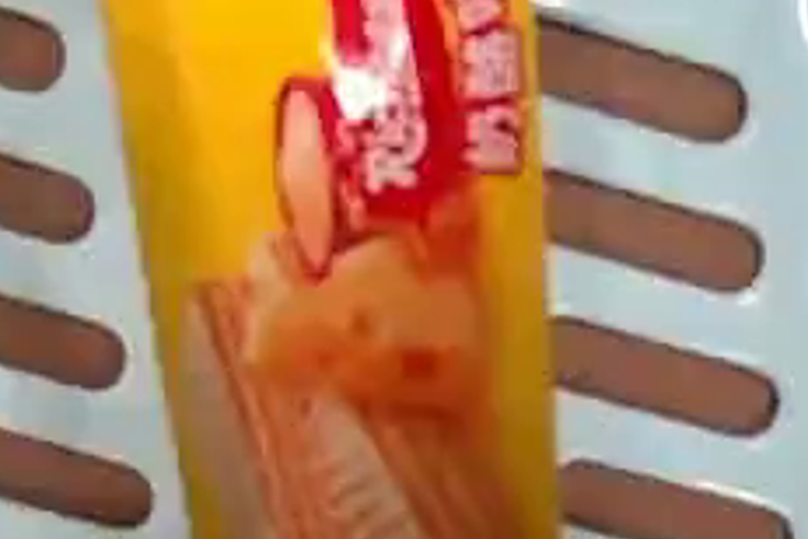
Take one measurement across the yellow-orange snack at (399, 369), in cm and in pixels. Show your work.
Actual size ≈ 2.9 cm
Edges: (167, 384), (551, 360)
Size in the image = √((551 - 167)² + (384 - 360)²) = 385 px
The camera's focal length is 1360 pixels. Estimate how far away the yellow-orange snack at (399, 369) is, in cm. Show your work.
Depth = focal length · actual size / size in the image = 1360 · 2.9 / 385 = 10.2 cm
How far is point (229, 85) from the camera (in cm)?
9.3
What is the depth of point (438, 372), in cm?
9.6
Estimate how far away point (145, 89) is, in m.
0.096
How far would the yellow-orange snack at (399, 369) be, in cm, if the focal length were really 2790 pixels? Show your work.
Depth = focal length · actual size / size in the image = 2790 · 2.9 / 385 = 21.0 cm
